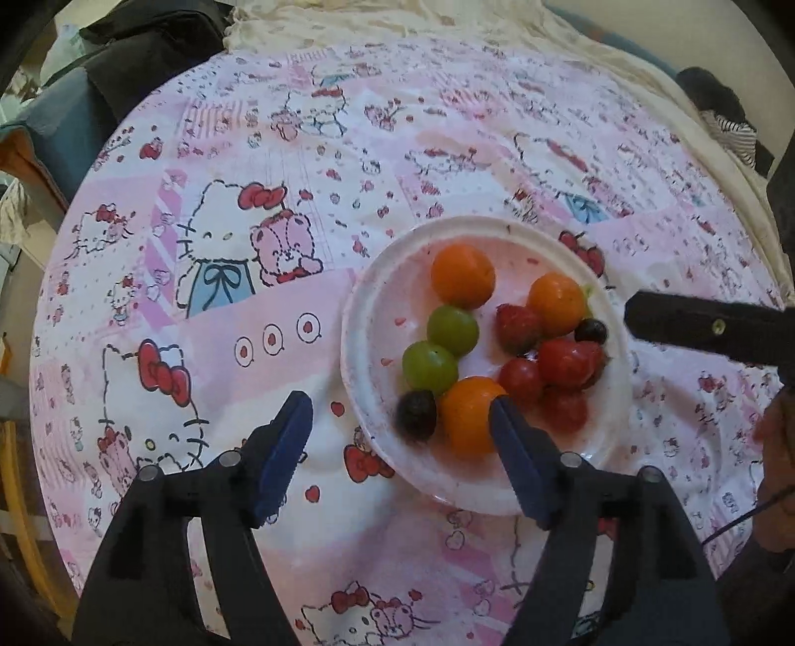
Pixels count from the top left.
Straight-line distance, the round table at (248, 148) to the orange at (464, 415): 12 in.
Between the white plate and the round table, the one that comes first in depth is the white plate.
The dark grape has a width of 1 in.
